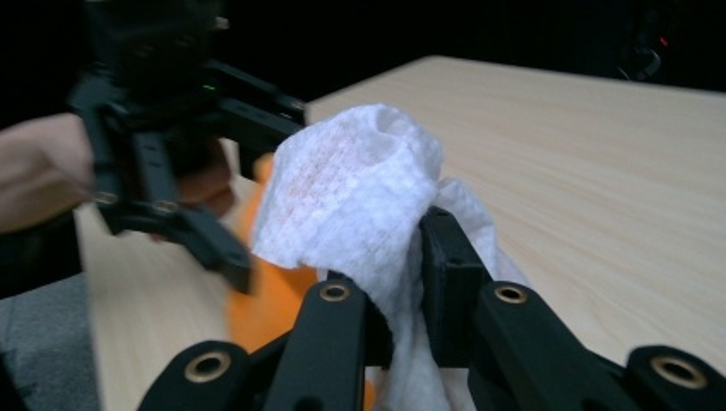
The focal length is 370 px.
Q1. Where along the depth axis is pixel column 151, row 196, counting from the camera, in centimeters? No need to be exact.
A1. 15 centimeters from the camera.

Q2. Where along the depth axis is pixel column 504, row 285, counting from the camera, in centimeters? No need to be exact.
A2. 7 centimeters from the camera.

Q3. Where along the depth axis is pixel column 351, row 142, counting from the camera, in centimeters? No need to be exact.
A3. 8 centimeters from the camera.

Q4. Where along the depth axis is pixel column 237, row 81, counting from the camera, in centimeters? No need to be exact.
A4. 20 centimeters from the camera.

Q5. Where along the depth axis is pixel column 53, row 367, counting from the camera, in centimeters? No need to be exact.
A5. 108 centimeters from the camera.

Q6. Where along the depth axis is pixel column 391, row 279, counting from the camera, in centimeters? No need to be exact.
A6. 8 centimeters from the camera.

